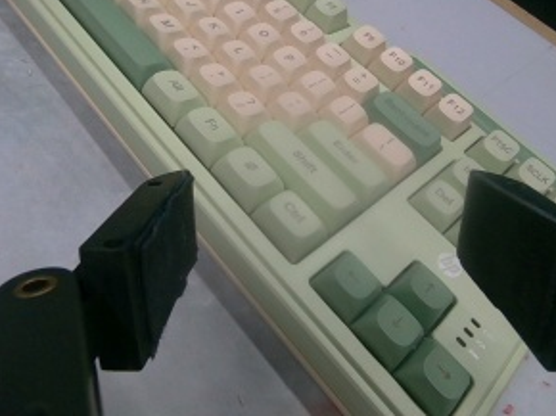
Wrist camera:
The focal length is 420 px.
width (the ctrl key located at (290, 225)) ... 2 centimeters
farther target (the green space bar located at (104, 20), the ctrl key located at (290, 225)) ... the green space bar
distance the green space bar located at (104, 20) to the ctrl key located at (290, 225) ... 12 centimeters
